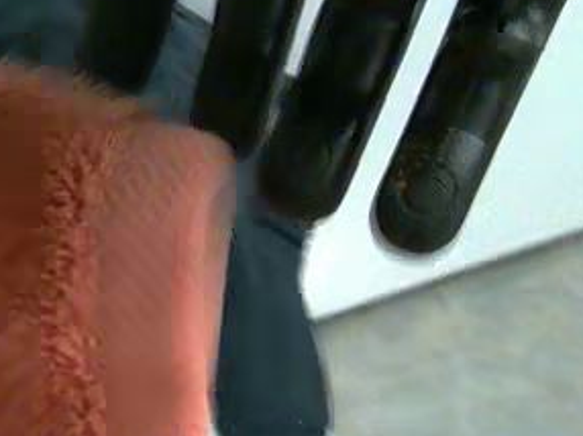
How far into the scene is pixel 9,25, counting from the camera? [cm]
around 34.9cm
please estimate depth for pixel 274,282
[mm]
around 487mm
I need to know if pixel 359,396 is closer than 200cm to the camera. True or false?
true
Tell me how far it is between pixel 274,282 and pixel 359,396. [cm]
around 35.7cm
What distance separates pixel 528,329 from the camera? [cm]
around 79.4cm
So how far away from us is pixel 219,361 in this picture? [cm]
around 42.7cm
